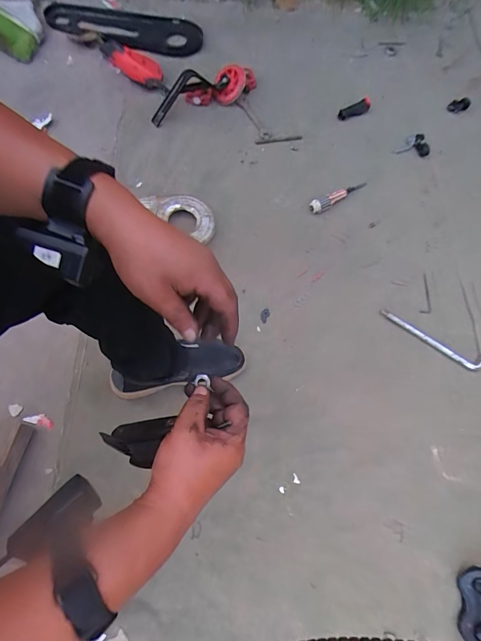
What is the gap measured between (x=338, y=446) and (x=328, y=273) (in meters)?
0.394

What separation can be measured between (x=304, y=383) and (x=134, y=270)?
1.840 ft

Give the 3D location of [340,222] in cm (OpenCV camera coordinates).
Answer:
(24.5, -24.0, 92.6)

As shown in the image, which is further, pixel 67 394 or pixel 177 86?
pixel 177 86

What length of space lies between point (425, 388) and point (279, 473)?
36.0 centimetres

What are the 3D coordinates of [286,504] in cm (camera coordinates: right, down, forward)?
(8.5, 34.3, 70.1)

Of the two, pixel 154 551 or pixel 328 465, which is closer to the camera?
pixel 154 551

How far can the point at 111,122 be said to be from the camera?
109.2 centimetres

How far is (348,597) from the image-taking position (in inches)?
25.24

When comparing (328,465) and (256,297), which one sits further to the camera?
(256,297)

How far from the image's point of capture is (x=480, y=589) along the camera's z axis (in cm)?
63.8

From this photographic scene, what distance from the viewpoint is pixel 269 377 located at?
0.798 metres

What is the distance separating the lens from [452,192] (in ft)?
3.150

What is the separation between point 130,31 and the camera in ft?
4.172

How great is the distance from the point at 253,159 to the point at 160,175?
274 millimetres

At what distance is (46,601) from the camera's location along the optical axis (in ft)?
0.828

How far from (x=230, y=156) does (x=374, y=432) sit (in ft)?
2.688

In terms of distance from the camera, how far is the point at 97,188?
308 mm

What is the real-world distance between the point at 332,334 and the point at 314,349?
0.057 metres

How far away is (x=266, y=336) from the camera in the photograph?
83.9 centimetres

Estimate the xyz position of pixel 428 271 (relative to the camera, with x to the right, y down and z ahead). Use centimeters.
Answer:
(43.8, -11.5, 87.7)

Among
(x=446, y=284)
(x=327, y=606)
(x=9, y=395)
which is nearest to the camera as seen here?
(x=327, y=606)

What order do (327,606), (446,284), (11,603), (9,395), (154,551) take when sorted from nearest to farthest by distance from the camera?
1. (11,603)
2. (154,551)
3. (327,606)
4. (9,395)
5. (446,284)
